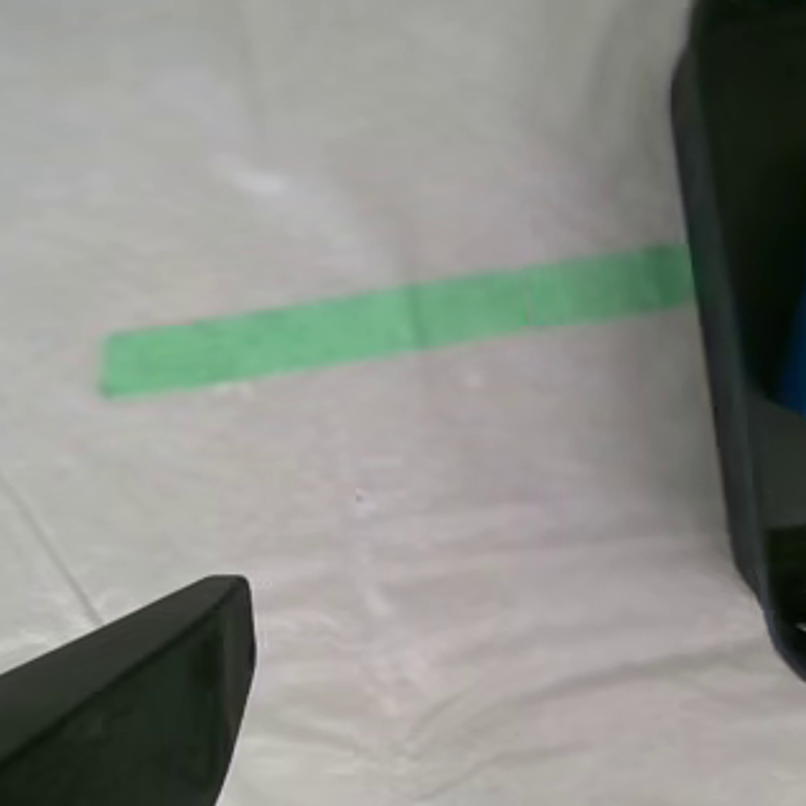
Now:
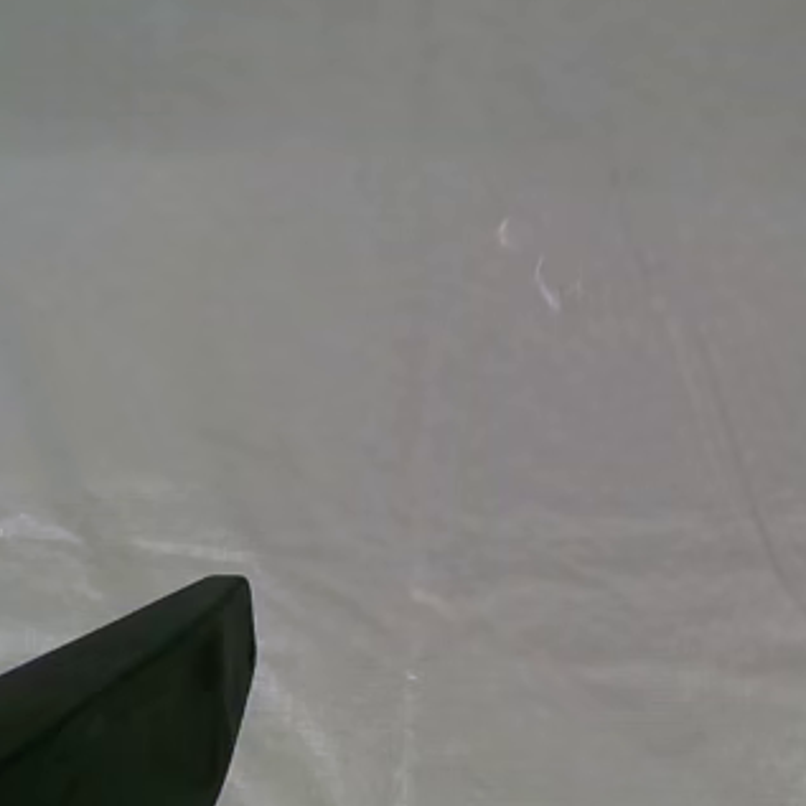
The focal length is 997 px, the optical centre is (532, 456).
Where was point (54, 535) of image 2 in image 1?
out of view
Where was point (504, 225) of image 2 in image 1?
out of view
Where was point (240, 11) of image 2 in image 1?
out of view
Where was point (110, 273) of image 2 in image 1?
out of view
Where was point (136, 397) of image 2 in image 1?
out of view
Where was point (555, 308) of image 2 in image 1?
out of view
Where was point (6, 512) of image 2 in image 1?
out of view
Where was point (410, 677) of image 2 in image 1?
out of view
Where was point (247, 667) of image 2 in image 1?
on the gripper
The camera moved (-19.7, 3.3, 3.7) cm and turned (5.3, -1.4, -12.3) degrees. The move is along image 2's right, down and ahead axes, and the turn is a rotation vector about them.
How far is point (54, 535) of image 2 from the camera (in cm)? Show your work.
In image 1: out of view, so can't triangulate
Estimated depth ≈ 26.6 cm
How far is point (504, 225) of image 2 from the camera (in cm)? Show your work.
In image 1: out of view, so can't triangulate
Estimated depth ≈ 26.1 cm
